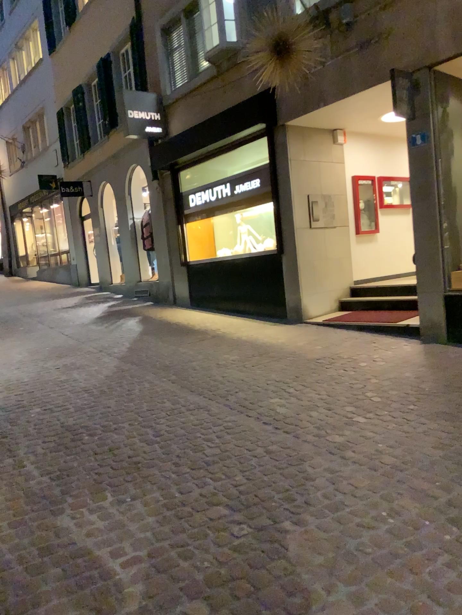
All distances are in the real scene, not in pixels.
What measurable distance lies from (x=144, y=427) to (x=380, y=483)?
5.85 feet

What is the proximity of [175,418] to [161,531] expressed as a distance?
5.12 feet

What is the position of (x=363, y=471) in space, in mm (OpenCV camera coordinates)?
(786, 1004, 2996)

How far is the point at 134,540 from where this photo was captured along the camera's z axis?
239 centimetres

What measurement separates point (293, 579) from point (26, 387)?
3.67m

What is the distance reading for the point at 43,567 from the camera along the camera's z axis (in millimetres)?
2225

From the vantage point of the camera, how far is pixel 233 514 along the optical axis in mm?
2578

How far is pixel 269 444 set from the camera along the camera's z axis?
3438mm

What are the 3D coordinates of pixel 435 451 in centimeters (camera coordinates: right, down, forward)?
(129, 95, 318)

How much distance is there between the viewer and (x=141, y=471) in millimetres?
3117

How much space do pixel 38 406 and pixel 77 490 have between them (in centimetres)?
169

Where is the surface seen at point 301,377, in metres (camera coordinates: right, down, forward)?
(0.68, 0.73, 4.87)

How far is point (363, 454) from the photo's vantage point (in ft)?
10.5

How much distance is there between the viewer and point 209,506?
8.73 ft

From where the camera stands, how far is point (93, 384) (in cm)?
497

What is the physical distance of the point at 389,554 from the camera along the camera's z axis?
87.6 inches
